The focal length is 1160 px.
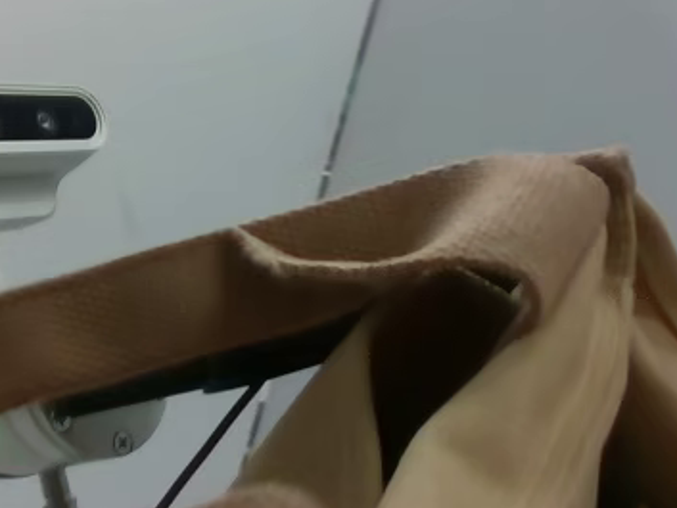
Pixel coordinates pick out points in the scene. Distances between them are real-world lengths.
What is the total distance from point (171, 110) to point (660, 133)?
14.79 inches

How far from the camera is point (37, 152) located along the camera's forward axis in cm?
37.6

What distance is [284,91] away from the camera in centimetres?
96.6

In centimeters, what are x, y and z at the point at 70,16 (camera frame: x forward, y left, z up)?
(86.3, 20.0, 17.7)

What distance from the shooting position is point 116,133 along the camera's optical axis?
34.73 inches

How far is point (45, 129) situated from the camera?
380 millimetres

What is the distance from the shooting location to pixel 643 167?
0.742m

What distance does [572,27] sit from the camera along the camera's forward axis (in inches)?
32.71

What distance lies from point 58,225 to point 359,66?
305 millimetres

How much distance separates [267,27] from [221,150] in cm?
11.3

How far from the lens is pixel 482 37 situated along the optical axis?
902 millimetres

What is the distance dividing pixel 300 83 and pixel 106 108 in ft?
0.579

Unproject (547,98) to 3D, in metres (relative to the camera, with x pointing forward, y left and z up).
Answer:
(0.826, -0.148, 0.110)

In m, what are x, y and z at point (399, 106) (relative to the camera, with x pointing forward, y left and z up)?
(0.949, -0.050, 0.121)

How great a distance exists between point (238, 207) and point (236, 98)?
8.9 cm

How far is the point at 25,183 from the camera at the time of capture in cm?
38.7

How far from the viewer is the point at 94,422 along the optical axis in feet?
1.106

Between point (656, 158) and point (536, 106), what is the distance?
12.0 cm
